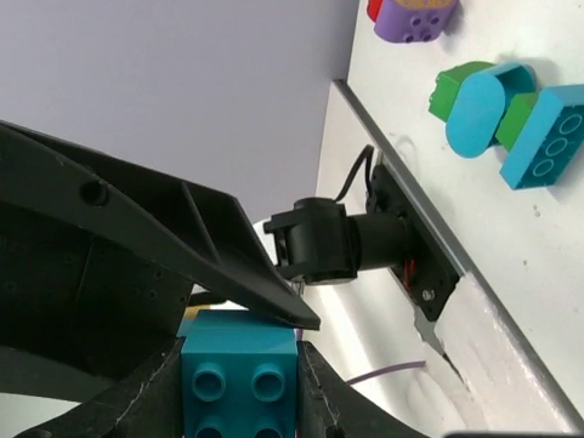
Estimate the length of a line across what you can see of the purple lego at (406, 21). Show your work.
True span ~ 6.2 cm
Edge pixels: (373, 21), (448, 21)
Span in the image = 448 - 373 = 75 px
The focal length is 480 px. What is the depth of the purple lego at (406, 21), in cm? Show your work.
Distance = focal length * true span / span in the image = 480 * 6.2 / 75 = 39.7 cm
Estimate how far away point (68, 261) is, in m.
0.175
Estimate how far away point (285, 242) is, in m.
0.489
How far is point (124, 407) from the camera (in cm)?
8.8
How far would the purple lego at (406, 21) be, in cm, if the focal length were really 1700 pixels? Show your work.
Distance = focal length * true span / span in the image = 1700 * 6.2 / 75 = 140.5 cm
